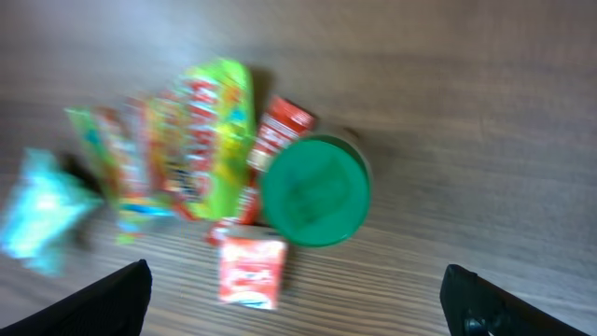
The real-world width of the red packet at (254, 246) is close to 5.3cm.
The estimated depth of the red packet at (254, 246) from the camera is 25.0cm.
